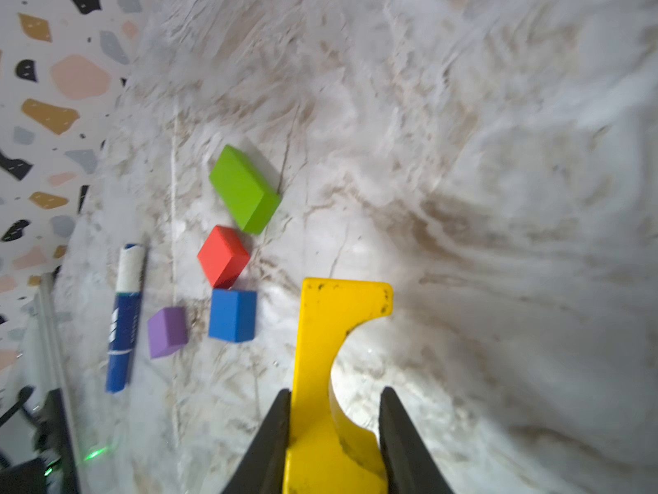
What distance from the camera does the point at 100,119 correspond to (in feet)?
1.42

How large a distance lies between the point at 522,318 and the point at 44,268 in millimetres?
684

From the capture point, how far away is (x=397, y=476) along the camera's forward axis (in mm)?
70

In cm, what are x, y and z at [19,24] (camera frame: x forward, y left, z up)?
(34.2, 37.2, 25.0)

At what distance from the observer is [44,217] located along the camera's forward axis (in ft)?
1.49

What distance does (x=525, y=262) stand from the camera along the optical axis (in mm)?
105

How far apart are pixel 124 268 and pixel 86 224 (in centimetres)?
20.2

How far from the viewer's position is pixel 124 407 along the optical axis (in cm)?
27.3

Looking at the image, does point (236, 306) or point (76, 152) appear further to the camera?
point (76, 152)

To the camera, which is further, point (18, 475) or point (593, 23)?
point (18, 475)

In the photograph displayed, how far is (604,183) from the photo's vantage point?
0.09 m

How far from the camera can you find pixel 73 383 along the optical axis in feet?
1.17

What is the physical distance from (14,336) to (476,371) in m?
0.75

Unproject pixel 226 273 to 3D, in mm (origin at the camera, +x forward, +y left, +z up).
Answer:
(189, 69, -16)

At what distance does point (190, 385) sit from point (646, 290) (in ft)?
0.86

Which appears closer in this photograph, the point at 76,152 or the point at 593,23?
the point at 593,23

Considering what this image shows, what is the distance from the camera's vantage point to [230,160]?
0.20m

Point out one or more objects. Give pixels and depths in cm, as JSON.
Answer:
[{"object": "yellow arch", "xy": [315, 342], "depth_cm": 8.3}]
